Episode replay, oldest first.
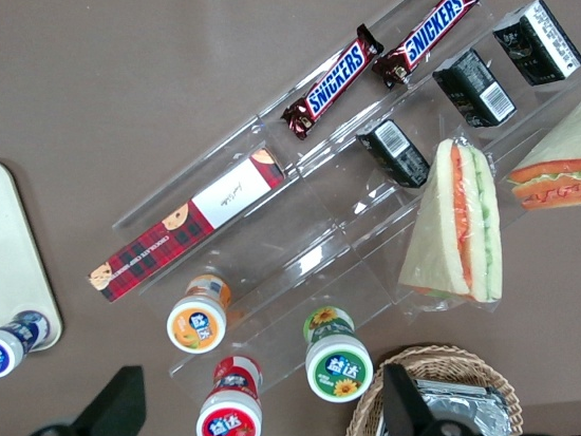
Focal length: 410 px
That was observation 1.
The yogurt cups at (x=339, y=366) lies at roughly 13.0 inches from the camera.
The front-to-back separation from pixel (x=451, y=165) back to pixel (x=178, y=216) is 2.8 inches.
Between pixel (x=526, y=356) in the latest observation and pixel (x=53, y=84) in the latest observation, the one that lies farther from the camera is pixel (x=526, y=356) in the latest observation.
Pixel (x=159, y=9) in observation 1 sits 19.3 inches from the camera.
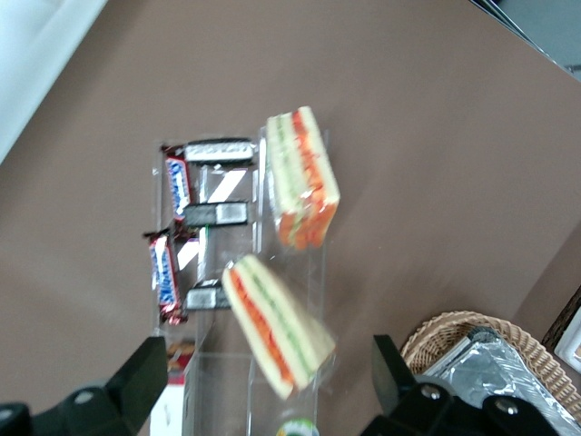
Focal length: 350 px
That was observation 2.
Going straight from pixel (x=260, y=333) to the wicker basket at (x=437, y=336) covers 12.4 inches.
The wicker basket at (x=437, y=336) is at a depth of 20.4 inches.
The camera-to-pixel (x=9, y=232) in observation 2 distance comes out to 21.1 inches.
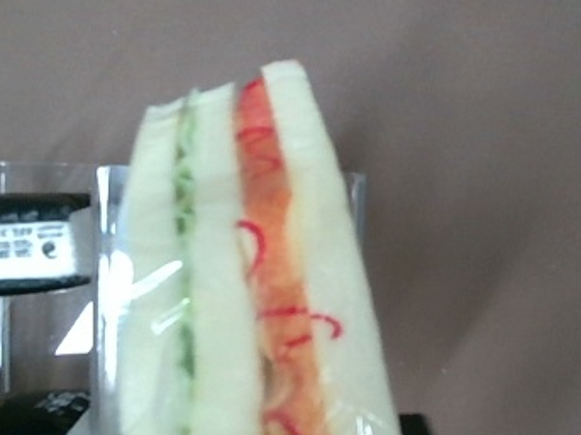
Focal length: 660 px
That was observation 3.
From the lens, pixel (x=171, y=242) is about 5.2 inches away.
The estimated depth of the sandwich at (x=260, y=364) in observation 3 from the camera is 4.7 inches.
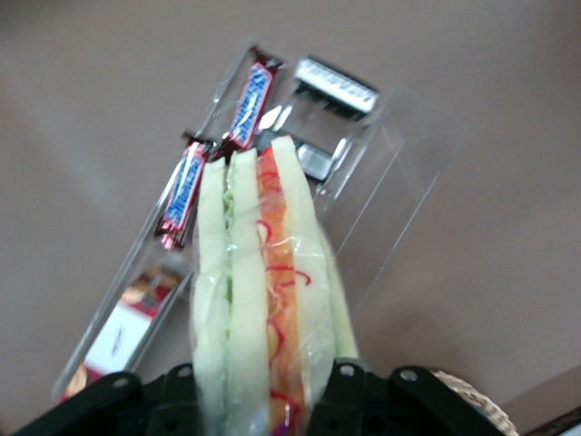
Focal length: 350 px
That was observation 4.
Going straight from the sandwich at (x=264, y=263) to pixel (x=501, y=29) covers 19.2 inches.
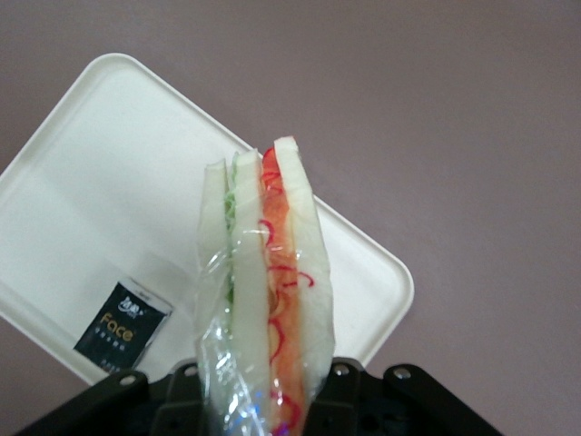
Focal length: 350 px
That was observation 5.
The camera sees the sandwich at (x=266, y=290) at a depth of 5.4 inches.
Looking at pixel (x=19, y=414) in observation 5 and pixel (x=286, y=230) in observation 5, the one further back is pixel (x=19, y=414) in observation 5.
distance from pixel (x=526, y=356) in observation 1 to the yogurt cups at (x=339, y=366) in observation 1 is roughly 16.2 inches
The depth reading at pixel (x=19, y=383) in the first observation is 22.7 inches.
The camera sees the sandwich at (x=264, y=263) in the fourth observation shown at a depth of 6.0 inches.
